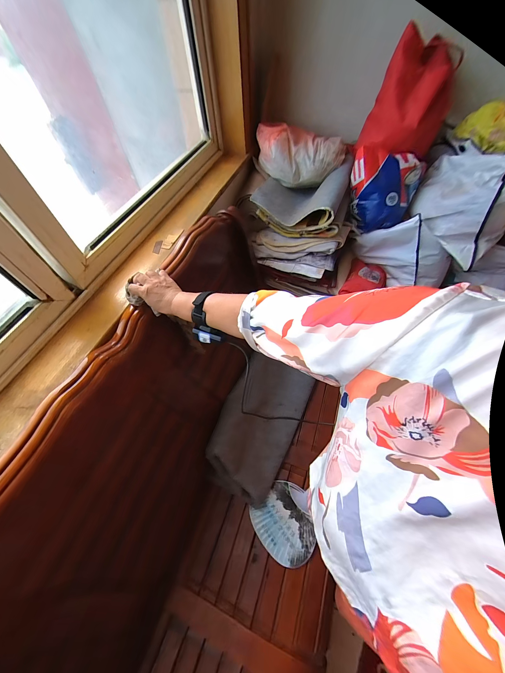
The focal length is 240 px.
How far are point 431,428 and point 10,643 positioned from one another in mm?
723

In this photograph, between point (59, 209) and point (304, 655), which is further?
point (59, 209)

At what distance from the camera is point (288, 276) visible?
3.188ft

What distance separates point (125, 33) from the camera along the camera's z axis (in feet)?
3.084

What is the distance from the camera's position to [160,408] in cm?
65.6

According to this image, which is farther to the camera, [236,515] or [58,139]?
[58,139]

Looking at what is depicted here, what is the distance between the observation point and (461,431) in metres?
0.184

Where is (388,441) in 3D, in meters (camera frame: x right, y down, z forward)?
(0.127, 0.098, 0.225)

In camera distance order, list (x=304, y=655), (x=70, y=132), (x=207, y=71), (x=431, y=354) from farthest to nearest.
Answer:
(x=70, y=132), (x=207, y=71), (x=304, y=655), (x=431, y=354)

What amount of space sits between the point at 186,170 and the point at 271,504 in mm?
1161

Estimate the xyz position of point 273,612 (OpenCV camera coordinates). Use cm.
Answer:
(5.7, 74.6, 64.4)

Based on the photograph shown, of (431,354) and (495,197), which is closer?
(431,354)

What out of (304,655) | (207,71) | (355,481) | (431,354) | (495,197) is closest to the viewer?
(431,354)

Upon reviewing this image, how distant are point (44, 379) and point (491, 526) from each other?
658 millimetres

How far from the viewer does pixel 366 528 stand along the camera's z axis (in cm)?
24.7

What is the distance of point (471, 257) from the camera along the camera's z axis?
77.5cm

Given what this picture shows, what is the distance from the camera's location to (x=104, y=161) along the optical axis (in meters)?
1.355

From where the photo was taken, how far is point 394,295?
239 millimetres

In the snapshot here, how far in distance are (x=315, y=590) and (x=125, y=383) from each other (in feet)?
2.488

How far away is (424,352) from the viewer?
0.646 ft

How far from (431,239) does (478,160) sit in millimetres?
246

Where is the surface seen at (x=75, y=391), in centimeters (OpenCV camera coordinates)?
(-32.9, 10.3, 44.6)

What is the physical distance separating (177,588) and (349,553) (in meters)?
0.746
